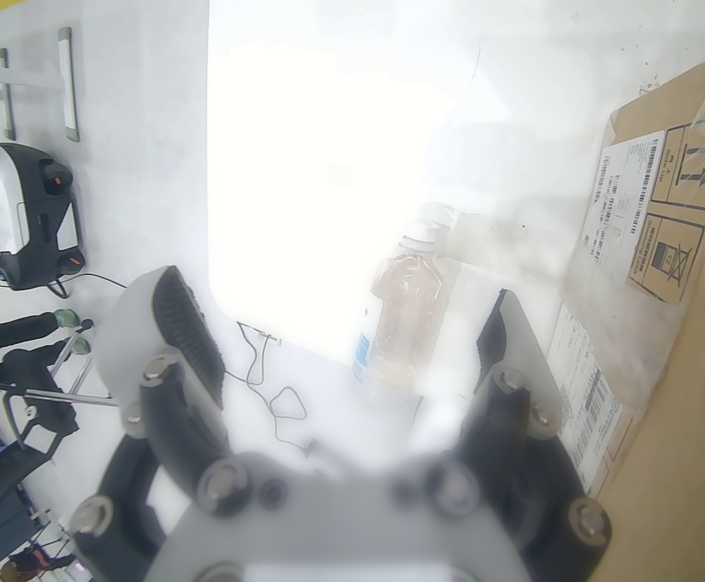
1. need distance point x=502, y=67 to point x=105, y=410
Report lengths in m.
2.7 m
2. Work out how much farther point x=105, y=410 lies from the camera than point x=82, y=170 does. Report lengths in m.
0.6 m
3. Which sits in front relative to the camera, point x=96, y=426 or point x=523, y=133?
Point x=523, y=133
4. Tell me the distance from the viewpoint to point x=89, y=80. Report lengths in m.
1.2 m
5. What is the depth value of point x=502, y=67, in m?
0.2 m
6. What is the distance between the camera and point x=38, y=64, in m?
1.2 m
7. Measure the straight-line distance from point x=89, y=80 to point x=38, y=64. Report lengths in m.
0.4 m
